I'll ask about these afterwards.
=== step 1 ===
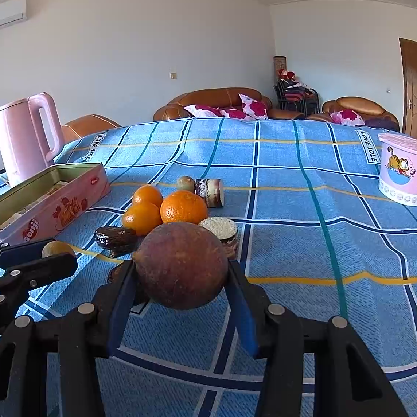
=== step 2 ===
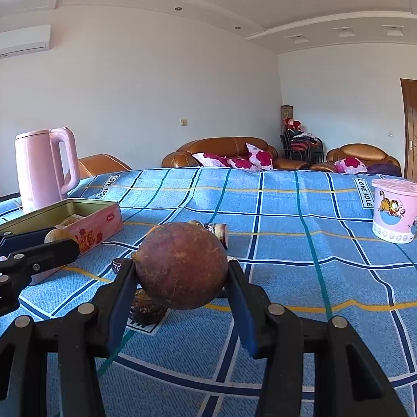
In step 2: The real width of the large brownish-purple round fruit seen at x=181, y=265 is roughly 4.6 centimeters.
